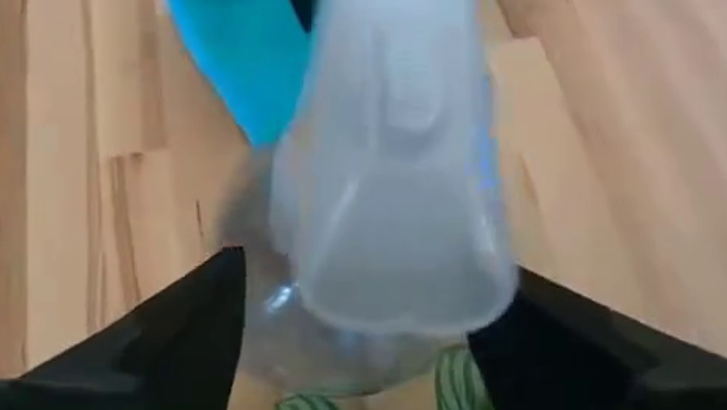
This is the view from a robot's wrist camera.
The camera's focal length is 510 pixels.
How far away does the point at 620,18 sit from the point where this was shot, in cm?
38.7 cm
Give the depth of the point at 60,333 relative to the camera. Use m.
0.262 m
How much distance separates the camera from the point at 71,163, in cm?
29.8 cm
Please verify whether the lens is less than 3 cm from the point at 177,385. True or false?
false
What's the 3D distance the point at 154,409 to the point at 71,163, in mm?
294 mm
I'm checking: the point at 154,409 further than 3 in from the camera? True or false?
false
